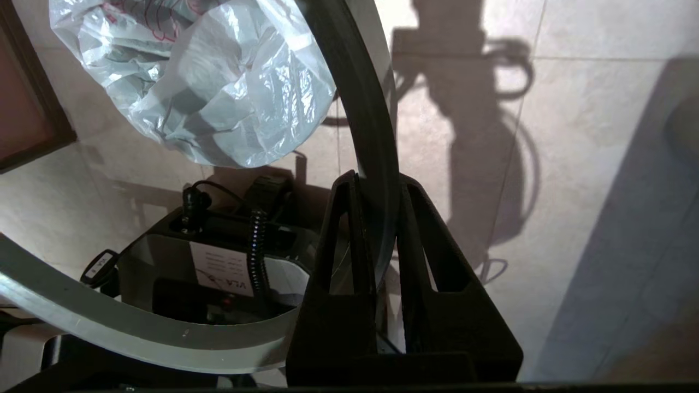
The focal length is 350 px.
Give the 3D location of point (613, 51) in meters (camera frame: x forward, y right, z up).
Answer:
(0.497, 0.374, 0.210)

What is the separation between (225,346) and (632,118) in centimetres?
64.4

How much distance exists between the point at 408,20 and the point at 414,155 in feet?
0.74

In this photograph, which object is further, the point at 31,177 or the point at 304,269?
the point at 31,177

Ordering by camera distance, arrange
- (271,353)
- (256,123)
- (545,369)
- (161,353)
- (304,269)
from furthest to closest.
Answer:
(545,369)
(304,269)
(256,123)
(161,353)
(271,353)

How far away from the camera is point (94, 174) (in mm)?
841

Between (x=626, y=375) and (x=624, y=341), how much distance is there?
118 millimetres

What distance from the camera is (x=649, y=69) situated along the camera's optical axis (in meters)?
0.50

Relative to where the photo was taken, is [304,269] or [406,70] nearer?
[304,269]

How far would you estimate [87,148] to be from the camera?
2.613 feet

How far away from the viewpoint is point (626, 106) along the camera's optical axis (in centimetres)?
53.0

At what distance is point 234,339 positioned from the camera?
7.25 inches

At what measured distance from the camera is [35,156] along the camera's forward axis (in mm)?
707

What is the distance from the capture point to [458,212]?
26.95 inches

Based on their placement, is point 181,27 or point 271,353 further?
point 181,27

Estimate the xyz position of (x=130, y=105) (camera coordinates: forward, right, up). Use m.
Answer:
(0.373, -0.236, 0.100)

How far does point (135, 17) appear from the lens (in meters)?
0.37

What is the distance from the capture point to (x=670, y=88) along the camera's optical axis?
50.6 centimetres

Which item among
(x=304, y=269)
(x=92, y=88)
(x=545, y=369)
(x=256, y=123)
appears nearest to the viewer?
(x=256, y=123)

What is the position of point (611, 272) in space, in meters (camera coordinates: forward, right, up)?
(0.683, 0.510, -0.145)

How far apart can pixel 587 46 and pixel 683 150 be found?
23.1cm

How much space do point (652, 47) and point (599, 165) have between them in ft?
0.60

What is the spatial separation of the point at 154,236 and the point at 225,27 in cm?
31.6
